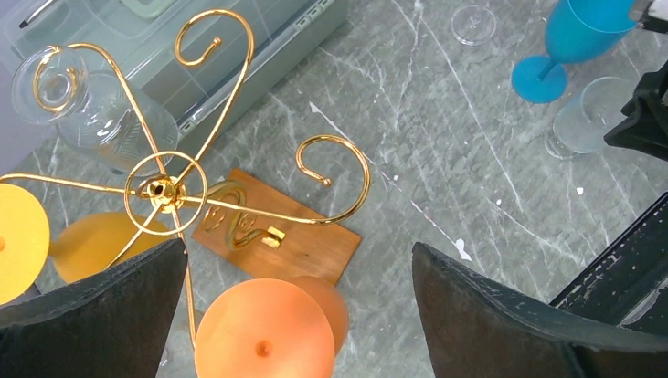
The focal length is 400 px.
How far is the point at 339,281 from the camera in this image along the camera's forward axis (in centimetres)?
54.0

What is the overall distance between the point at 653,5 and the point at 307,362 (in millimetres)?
320

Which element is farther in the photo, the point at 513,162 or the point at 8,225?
the point at 513,162

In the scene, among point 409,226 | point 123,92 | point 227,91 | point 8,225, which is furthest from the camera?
point 409,226

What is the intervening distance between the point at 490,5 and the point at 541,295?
43.5 centimetres

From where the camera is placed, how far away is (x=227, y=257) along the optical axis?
54.2 centimetres

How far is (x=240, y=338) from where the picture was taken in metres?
0.205

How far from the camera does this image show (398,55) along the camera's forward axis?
617mm

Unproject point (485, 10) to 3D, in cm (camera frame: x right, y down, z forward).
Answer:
(23.1, -27.3, 62.4)

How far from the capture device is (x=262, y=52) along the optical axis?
0.510 metres

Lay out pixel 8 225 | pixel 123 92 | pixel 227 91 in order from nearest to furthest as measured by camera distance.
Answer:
pixel 8 225
pixel 123 92
pixel 227 91

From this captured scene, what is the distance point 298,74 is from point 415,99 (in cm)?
18.4

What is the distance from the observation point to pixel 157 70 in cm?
42.2

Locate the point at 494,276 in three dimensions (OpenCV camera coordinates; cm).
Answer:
(21.1, 11.5, 52.7)

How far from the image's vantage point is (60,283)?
571mm

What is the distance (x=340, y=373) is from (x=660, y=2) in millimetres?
482

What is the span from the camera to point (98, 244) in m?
0.294

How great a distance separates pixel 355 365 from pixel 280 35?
0.442 meters

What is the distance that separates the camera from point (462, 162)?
1.862 feet

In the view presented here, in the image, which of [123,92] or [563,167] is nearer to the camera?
[123,92]

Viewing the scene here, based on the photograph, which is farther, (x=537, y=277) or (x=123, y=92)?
(x=537, y=277)

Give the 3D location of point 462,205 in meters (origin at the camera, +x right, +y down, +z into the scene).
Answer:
(0.177, 0.024, 0.553)

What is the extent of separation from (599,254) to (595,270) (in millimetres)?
22
